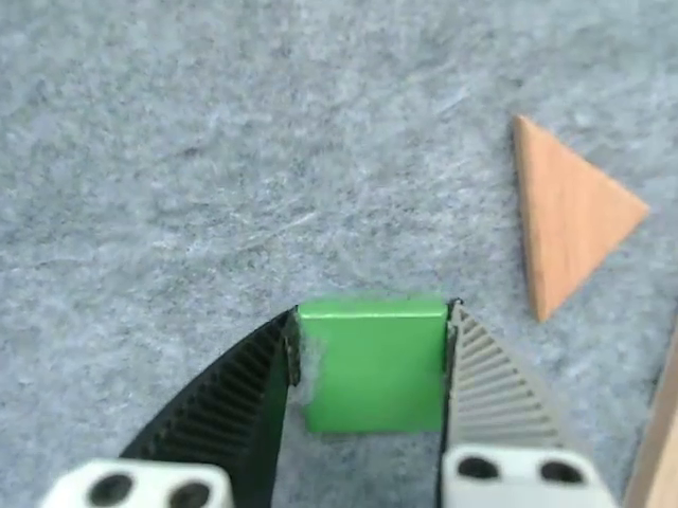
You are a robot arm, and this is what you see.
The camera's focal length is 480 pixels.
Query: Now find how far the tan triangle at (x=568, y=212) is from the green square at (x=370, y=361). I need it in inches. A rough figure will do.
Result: 2
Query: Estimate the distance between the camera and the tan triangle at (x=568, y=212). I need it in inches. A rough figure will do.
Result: 4
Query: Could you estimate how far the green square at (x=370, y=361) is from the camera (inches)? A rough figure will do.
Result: 5
